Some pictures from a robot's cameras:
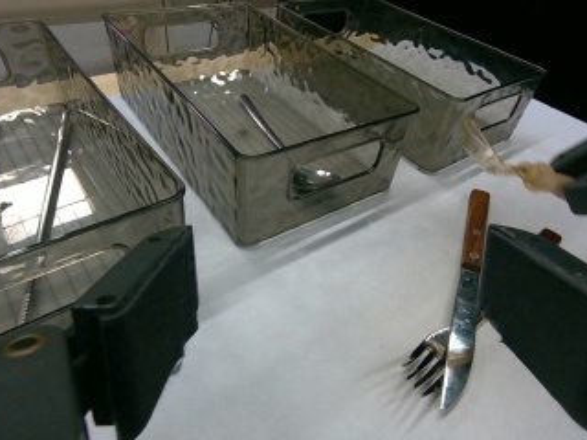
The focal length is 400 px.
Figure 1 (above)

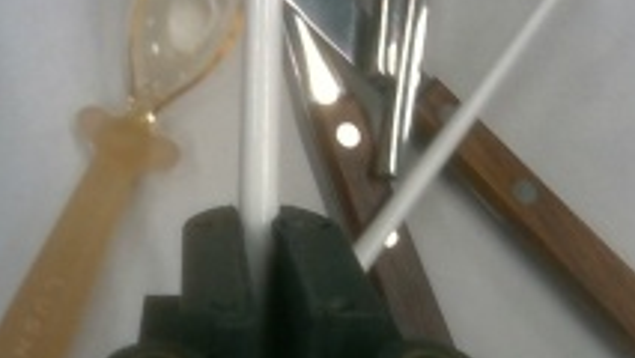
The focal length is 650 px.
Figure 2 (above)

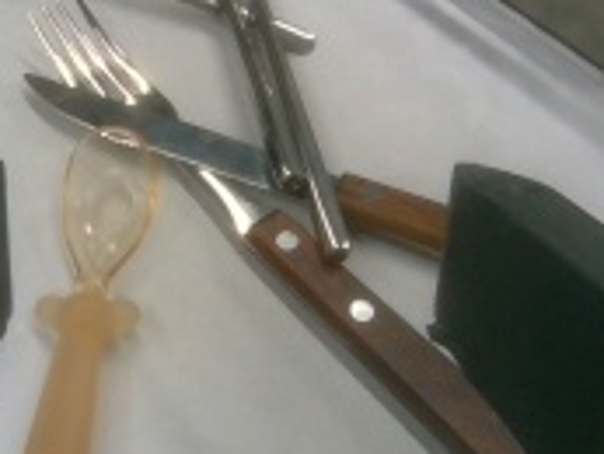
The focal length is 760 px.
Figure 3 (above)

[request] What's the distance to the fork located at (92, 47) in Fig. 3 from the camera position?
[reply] 25.3 cm
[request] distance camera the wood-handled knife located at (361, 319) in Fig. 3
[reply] 19.3 cm
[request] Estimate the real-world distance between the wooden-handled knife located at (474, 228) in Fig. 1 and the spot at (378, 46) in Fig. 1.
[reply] 34.7 cm
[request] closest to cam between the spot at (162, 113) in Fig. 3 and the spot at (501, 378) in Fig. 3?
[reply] The spot at (501, 378) in Fig. 3
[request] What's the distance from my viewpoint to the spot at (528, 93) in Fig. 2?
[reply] 19.4 cm
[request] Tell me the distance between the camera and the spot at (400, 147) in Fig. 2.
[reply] 16.8 cm
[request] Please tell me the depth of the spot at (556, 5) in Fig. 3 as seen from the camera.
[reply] 25.3 cm
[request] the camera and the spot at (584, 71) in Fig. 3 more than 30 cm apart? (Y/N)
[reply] N
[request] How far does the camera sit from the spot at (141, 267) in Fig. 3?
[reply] 20.7 cm
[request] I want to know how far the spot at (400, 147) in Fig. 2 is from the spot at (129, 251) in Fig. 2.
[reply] 7.4 cm
